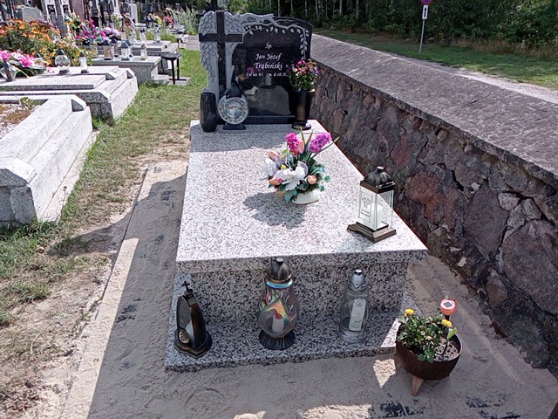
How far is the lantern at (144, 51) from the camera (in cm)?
683.6
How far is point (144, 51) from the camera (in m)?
6.787
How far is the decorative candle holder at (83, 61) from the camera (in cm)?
549.6
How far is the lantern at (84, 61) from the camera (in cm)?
549.6
